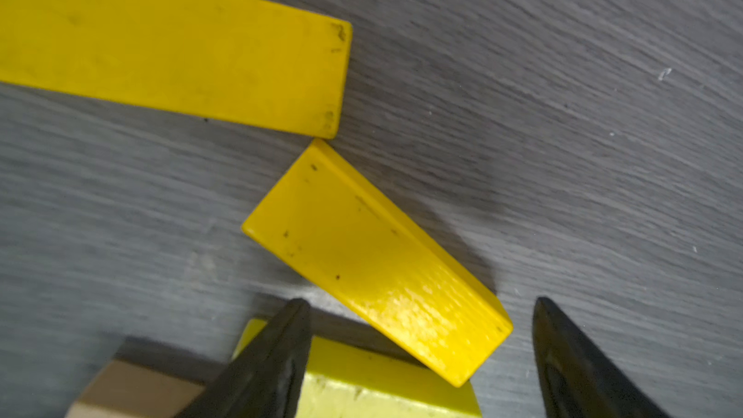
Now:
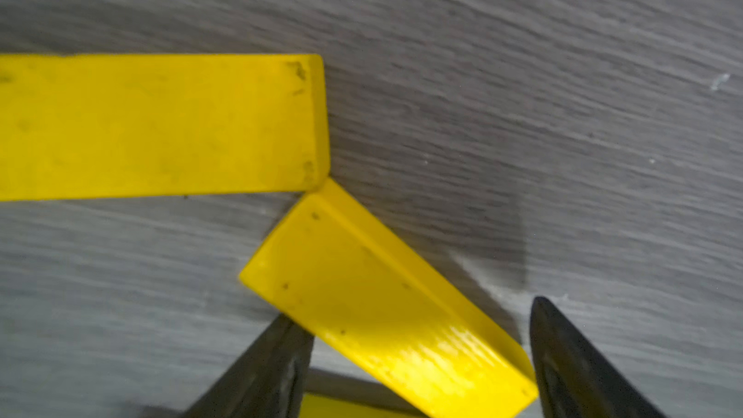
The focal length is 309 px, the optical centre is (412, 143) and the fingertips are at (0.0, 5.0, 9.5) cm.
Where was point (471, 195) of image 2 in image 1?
[465, 147]
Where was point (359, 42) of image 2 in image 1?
out of view
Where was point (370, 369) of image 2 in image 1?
[360, 312]
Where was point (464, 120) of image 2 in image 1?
[465, 79]
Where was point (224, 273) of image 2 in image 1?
[231, 201]
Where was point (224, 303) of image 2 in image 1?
[226, 232]
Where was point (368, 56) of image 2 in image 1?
[391, 11]
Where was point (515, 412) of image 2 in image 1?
[492, 349]
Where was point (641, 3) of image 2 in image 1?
[610, 1]
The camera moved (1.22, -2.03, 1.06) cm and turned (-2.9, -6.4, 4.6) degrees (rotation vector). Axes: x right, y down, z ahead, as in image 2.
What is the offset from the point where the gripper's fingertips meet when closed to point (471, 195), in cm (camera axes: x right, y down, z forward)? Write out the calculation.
Match in image 1: (465, 147)
Lens distortion: small
Corrected for the turn = (465, 147) rotated by (2.9, 6.4, -4.6) degrees = (501, 125)
Shift in y = 125 - 195 = -70 px
Pixels from centre = 125 - 143 = -18 px
Depth = (focal length * move down - pixels from centre * move ahead) / shift = (309 * (-2.03) - (-18) * 1.06) / (-70) = (-627.27 - (-19.08)) / (-70) = -608.19 / (-70) = 8.7 cm
Right of the camera = (x - centre x) * depth / focal length = (471 - 412) * 8.7 / 309 = 1.7 cm
Down from the camera = (y - centre y) * depth / focal length = (195 - 143) * 8.7 / 309 = 1.5 cm
From the fingertips = (right, down, depth) - fingertips = (1.7, 1.5, 8.7) - (0.0, 5.0, 9.5) = (1.7, -3.5, -0.8) cm
Would closing now pinch that exact spot? no
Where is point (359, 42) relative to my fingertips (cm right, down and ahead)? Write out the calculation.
Match in image 1: out of view, so can't triangulate
Estimated depth ≈ 7.9 cm
Right of the camera ≈ -1.4 cm
Down from the camera ≈ -2.4 cm
From the fingertips = (right, down, depth) - fingertips = (-1.4, -2.4, 7.9) - (0.0, 5.0, 9.5) = (-1.4, -7.4, -1.6) cm
Would closing now pinch that exact spot? no
